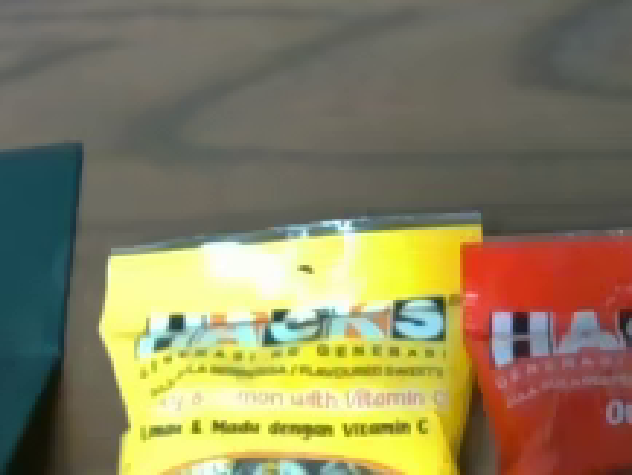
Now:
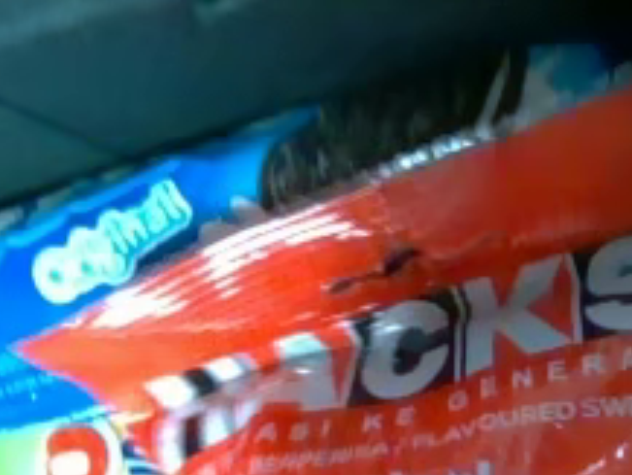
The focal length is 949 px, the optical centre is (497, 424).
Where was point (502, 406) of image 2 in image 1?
moved
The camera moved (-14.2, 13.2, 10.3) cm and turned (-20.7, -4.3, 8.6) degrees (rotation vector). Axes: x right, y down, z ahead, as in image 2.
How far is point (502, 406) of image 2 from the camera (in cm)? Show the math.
In image 1: it moved, so can't triangulate
Depth by eye: about 13.5 cm
